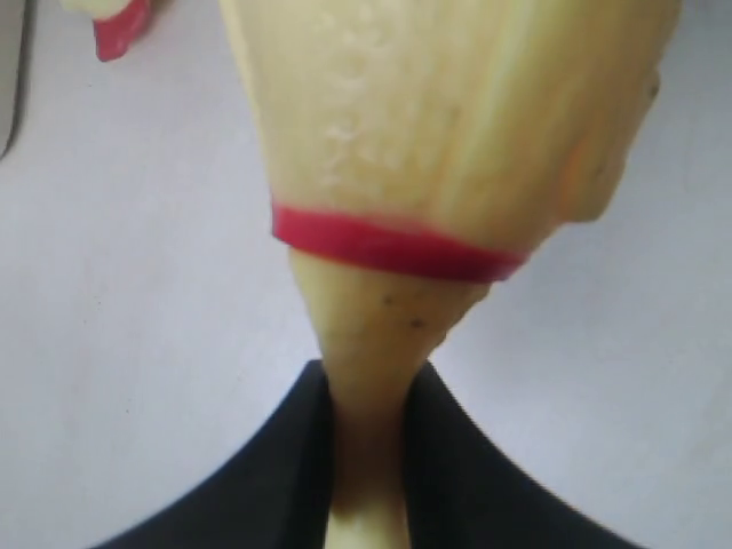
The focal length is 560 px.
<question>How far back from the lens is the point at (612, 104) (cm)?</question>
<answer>8.6</answer>
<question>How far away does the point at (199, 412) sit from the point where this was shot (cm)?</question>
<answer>29.5</answer>
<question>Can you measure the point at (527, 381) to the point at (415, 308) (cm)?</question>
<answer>16.0</answer>
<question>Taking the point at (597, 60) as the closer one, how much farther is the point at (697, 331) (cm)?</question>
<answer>13.1</answer>
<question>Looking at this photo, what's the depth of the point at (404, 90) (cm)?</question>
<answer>8.0</answer>
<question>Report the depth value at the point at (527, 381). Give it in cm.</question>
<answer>23.4</answer>
